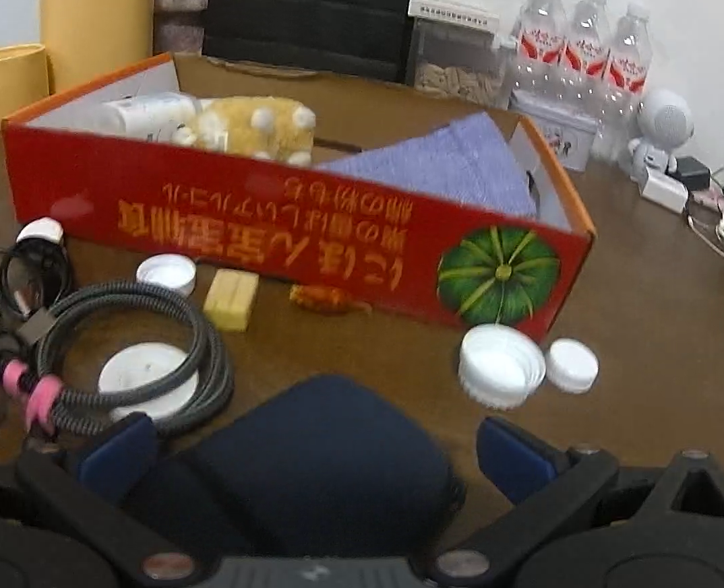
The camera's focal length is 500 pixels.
- the spot at column 354, row 364 camera depth (cm): 22.5
- range delta the spot at column 400, row 215 minus the spot at column 120, row 366 (cm): 3.9
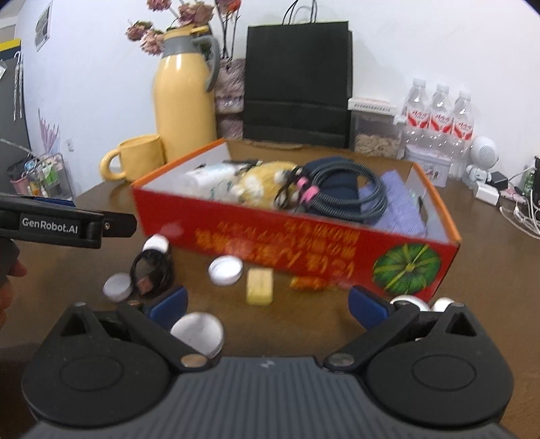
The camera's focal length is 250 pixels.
- the spot at column 271, row 319 camera depth (cm): 19.3
- range delta the spot at column 463, row 128 minus the spot at column 267, row 350 (cm): 25.8
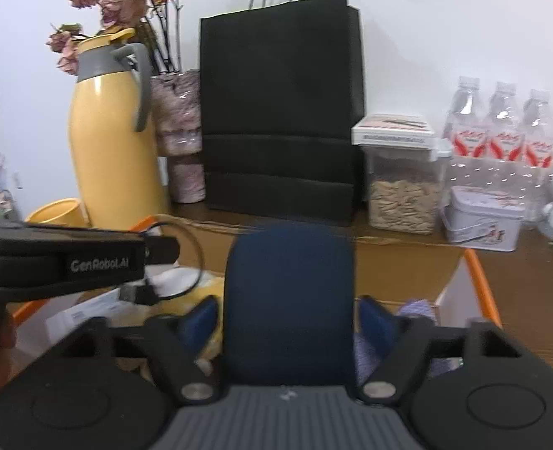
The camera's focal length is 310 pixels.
- the spot at column 292, row 63 camera depth (cm): 38.5
- range delta the spot at column 286, row 288 minus the spot at column 66, row 282 (cm): 4.4
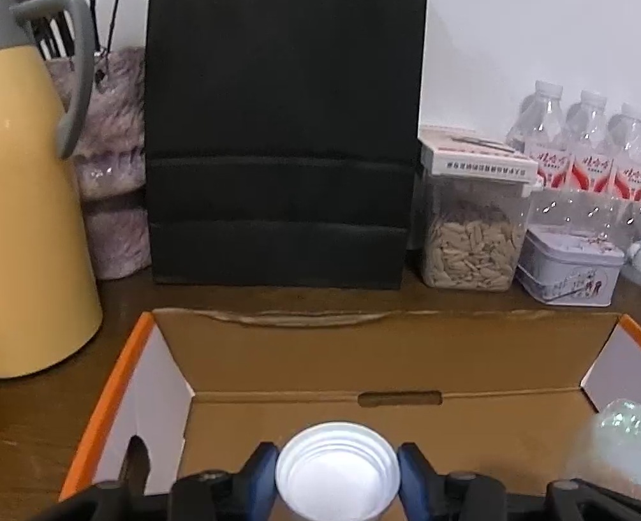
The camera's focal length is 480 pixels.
- the spot at column 495, row 284 camera depth (cm): 46.7
- range delta the spot at column 639, row 294 minus the spot at column 263, row 323 (cm): 20.9
